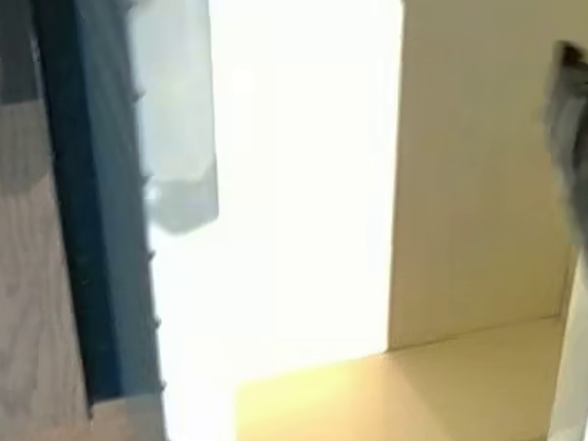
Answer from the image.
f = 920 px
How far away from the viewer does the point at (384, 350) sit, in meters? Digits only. 0.445
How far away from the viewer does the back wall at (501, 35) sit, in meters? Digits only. 0.359
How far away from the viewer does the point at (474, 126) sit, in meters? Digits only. 0.379
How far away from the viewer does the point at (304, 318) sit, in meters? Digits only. 0.419
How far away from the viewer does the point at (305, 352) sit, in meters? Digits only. 0.432
